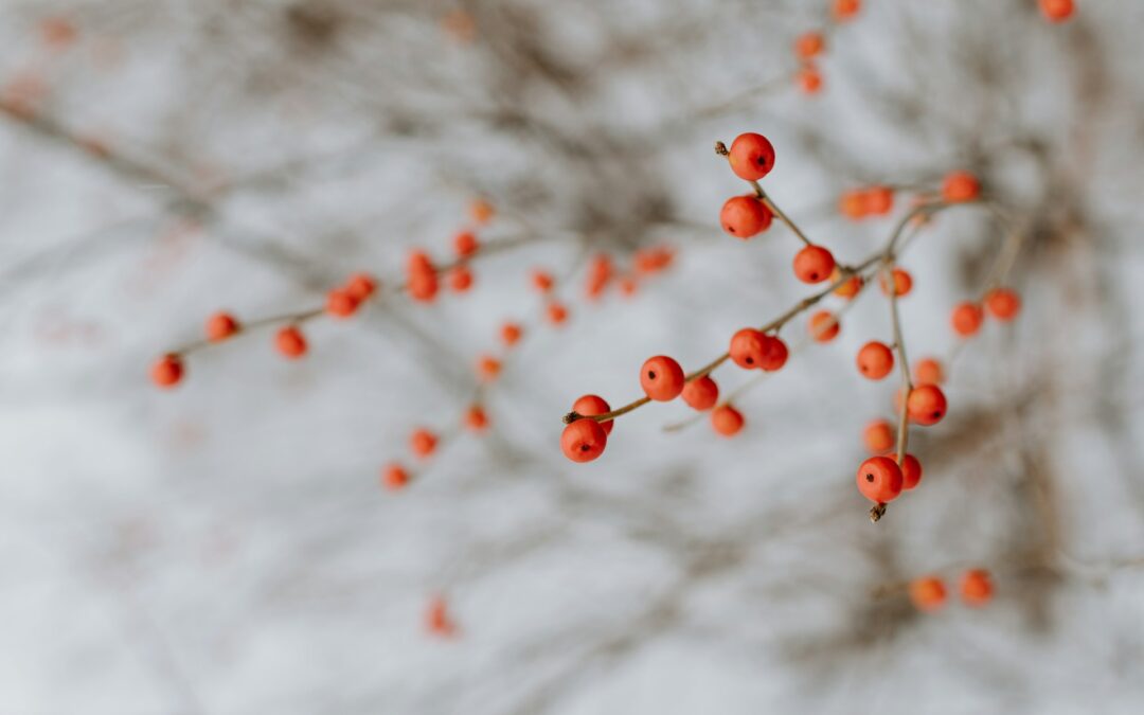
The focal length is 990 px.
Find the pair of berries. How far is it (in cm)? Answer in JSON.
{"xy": [937, 594], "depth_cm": 20.6}
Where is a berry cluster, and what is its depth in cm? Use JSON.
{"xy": [821, 328], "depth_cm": 15.1}
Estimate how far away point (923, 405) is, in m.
0.14
